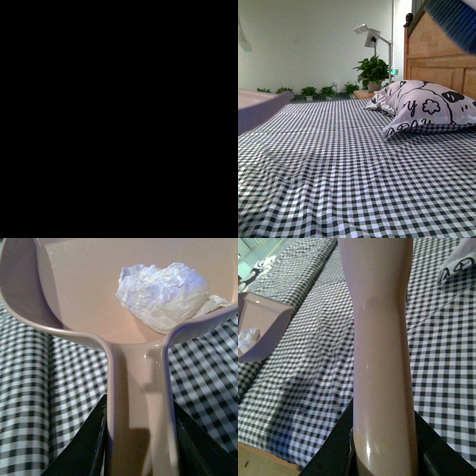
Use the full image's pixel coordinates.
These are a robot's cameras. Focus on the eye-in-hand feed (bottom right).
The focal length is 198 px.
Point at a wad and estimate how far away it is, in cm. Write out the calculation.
Pixel: (248, 339)
Edge pixels: (238, 348), (257, 329)
Size in pixels = √((257 − 238)² + (348 − 329)²) = 27 px
Actual size ≈ 6.4 cm
Depth = focal length × actual size ÷ size in pixels = 198 × 6.4 ÷ 27 = 46.9 cm
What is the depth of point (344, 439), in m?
0.07
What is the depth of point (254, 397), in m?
0.65
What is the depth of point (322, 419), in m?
0.48
